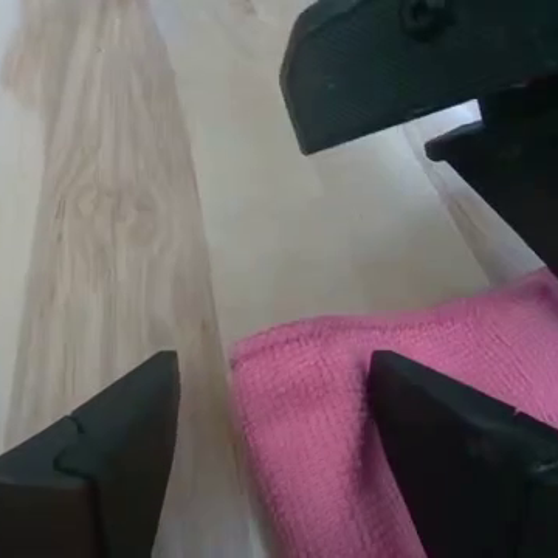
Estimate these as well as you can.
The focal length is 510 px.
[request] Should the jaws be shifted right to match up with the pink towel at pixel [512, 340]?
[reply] yep
